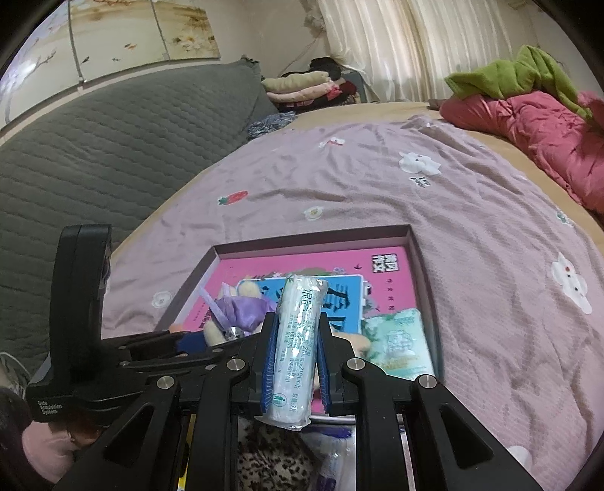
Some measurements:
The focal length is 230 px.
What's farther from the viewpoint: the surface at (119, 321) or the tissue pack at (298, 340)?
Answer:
the surface at (119, 321)
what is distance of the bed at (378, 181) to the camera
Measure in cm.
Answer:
40.3 cm
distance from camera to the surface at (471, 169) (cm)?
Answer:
36.4 cm
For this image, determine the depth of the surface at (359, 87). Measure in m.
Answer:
1.877 m
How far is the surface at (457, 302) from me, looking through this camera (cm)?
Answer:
19.3 cm
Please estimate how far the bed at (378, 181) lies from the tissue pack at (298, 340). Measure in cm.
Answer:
38.4 cm
